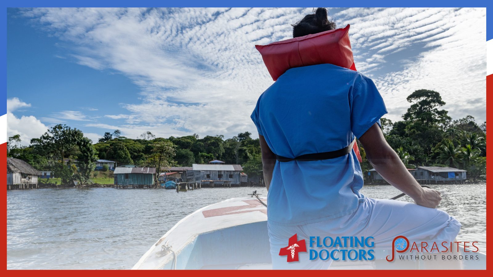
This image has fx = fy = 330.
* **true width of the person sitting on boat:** 50 cm.
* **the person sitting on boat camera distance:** 129 cm.
